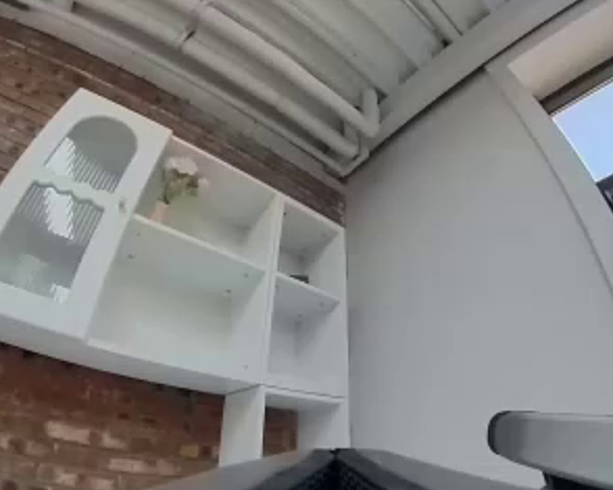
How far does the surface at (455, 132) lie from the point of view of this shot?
roughly 139.8 centimeters
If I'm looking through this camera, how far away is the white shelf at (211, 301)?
roughly 102.3 centimeters
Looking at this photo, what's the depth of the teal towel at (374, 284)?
I don't see a teal towel.
